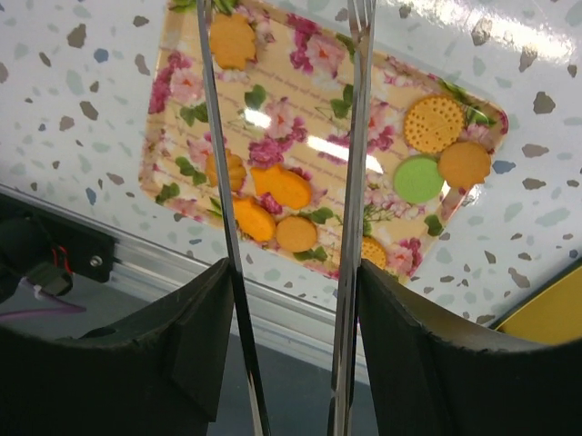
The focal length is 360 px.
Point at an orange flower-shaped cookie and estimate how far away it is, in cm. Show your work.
Pixel: (233, 36)
Opposite edges: (210, 41), (254, 41)
Apparent span = 254 − 210 = 44 px
Real span ≈ 3.7 cm
Distance = focal length × real span / apparent span = 360 × 3.7 / 44 = 30.3 cm
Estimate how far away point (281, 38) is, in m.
0.294
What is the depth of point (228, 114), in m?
0.330
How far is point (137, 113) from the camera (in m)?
0.350
